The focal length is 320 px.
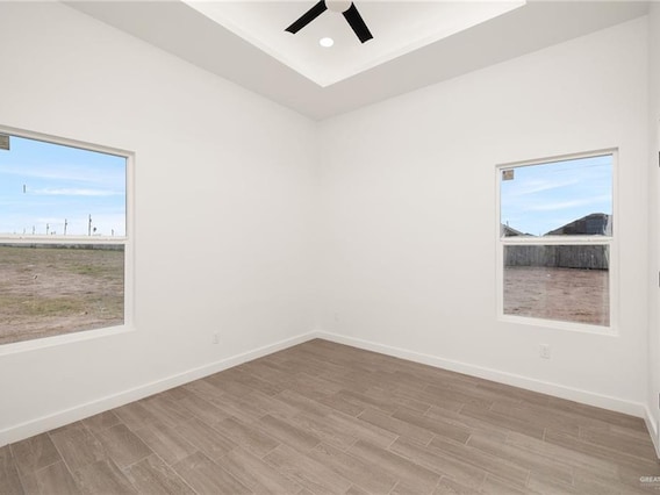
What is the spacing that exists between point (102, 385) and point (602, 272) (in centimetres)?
442

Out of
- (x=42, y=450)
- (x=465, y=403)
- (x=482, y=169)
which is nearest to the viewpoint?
(x=42, y=450)

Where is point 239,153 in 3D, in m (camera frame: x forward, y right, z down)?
(3.85, -1.06, -1.10)

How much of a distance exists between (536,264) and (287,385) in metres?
2.74

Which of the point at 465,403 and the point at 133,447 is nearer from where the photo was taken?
the point at 133,447

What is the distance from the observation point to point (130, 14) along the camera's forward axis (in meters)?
2.66

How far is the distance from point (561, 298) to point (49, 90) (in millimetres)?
4673

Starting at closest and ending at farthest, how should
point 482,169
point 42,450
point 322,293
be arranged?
point 42,450 < point 482,169 < point 322,293

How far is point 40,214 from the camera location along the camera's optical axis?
2.58 m

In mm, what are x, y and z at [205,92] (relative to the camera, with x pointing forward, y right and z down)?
(3488, -1330, -1654)

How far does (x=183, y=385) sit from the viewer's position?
3.23 m

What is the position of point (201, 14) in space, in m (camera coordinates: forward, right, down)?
(2.67, -1.05, -1.90)

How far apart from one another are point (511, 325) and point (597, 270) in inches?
35.0

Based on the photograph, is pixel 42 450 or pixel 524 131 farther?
pixel 524 131

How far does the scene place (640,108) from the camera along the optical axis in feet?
8.47

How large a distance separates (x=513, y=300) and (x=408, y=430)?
5.76 ft

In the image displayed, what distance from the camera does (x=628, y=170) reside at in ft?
8.63

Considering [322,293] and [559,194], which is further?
[322,293]

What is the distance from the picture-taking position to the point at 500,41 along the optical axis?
9.59 feet

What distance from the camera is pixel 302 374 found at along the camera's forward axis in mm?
3477

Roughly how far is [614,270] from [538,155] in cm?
121

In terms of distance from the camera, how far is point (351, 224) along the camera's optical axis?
14.7 feet

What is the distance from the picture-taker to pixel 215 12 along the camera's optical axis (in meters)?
2.81
